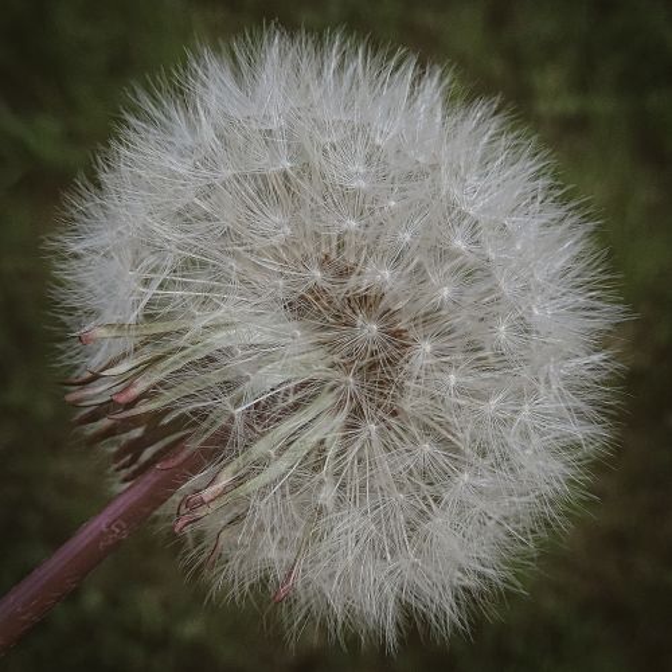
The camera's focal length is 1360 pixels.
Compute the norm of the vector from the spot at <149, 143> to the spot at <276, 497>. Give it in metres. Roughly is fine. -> Around 0.03 m
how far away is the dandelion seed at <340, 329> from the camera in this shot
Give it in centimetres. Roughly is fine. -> Around 9 cm
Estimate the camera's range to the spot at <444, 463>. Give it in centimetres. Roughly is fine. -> Around 10 cm
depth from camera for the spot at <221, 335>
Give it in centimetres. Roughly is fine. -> Around 9 cm
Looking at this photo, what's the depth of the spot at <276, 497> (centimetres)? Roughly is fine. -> Around 10 cm
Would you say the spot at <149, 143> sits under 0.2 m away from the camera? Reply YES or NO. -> YES
